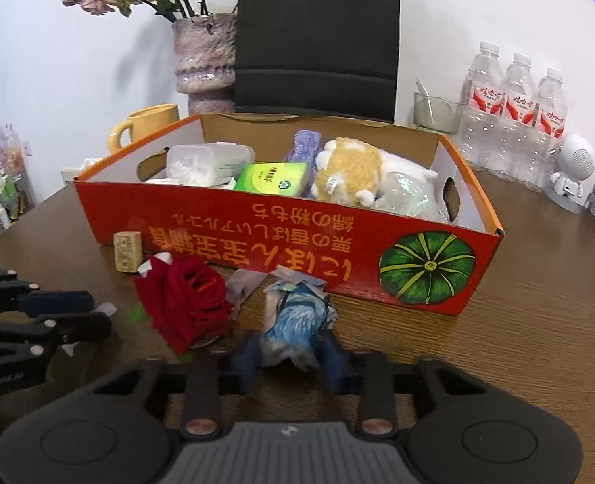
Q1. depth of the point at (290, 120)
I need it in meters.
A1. Somewhere near 0.361 meters.

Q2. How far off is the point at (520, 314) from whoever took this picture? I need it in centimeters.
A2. It's roughly 18.5 centimeters from the lens.

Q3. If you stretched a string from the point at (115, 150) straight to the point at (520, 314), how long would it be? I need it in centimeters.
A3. That's roughly 57.1 centimeters.

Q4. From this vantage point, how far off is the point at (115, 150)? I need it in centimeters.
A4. About 41.8 centimeters.

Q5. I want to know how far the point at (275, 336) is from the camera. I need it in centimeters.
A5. The camera is 13.4 centimeters from the point at (275, 336).

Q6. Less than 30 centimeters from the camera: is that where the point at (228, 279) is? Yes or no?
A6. Yes

